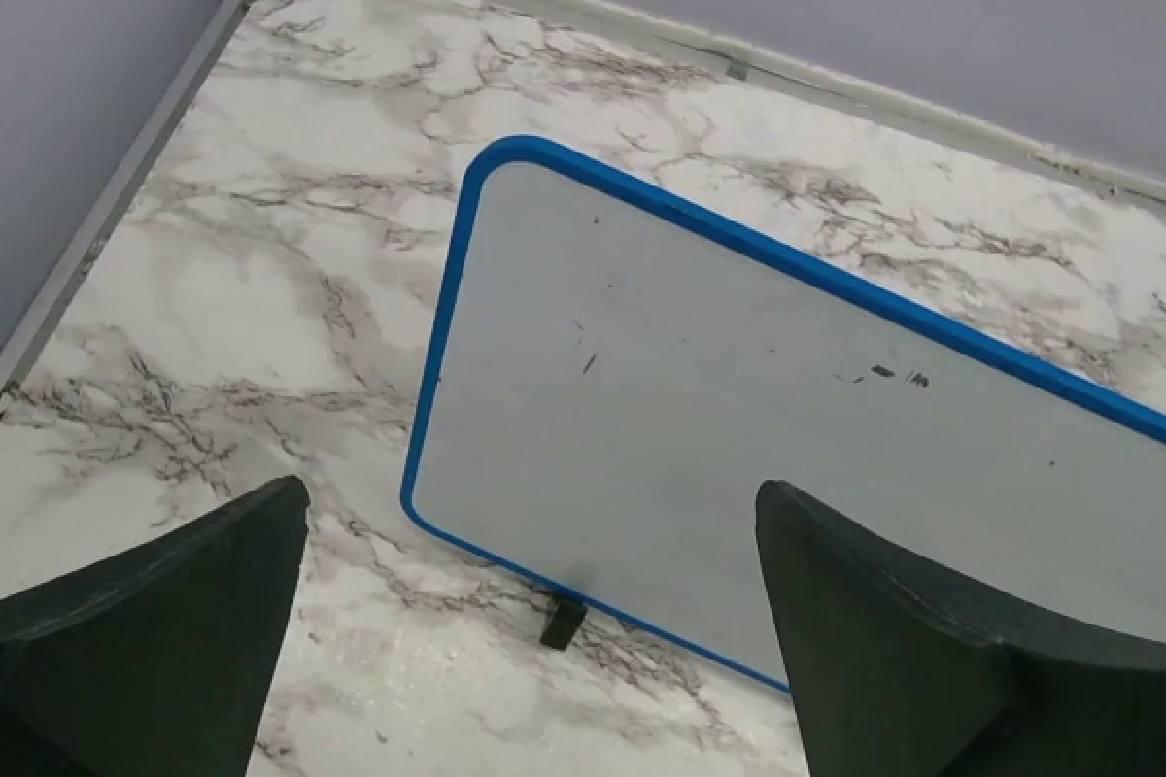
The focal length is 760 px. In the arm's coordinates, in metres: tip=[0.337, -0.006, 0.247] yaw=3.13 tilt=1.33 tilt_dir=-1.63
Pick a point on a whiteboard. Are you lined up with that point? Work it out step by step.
Whiteboard: pixel (642, 362)
Spot straight below the gripper: (459, 656)
Error right in the image ≈ 0.043 m
Error up in the image ≈ 0.069 m
Image right, in the arm's axes = (cos(yaw), sin(yaw)) = (cos(3.13), sin(3.13)) = (-1.000, 0.012)
Image up, in the arm's axes = (-sin(yaw), cos(yaw)) = (-0.012, -1.000)
Move = error right · image right + error up · image up = 0.043 · (-1.000, 0.012) + 0.069 · (-0.012, -1.000) = (-0.044, -0.068) m
Target = tip + move = (0.337, -0.006) + (-0.044, -0.068) = (0.293, -0.074) m
Length of the move = √((-0.044)² + (-0.068)²) = 0.081 m
Lined up (within 0.02 m)? 0.081 ≥ 0.02, so no
